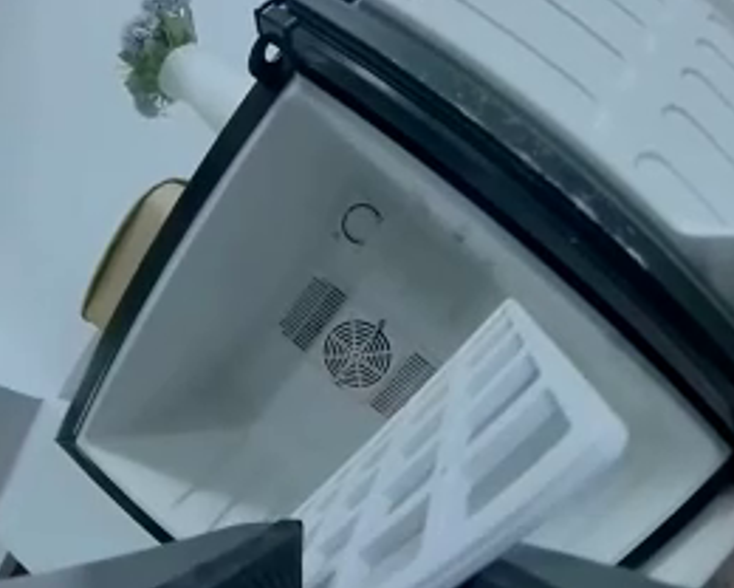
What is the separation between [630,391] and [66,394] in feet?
2.915

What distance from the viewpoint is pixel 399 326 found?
47.0 cm

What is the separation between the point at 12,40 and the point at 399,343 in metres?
1.151

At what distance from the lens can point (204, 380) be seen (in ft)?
1.596

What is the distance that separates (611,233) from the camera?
0.198 m

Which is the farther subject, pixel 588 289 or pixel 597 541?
pixel 597 541

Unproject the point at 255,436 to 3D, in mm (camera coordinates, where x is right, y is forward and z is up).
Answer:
(-139, 500, -176)

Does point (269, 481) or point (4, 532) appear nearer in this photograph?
point (269, 481)

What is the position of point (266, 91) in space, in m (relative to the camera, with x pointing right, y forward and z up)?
(-0.066, 0.267, 0.135)

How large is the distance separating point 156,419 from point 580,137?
17.07 inches

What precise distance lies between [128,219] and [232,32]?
24.81 inches

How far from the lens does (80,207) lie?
2.382 feet

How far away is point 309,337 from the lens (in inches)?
19.32

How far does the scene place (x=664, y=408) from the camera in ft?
0.811

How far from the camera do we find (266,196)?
1.062 ft

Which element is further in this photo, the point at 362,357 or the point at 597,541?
the point at 362,357

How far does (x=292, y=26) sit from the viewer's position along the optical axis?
0.216 m
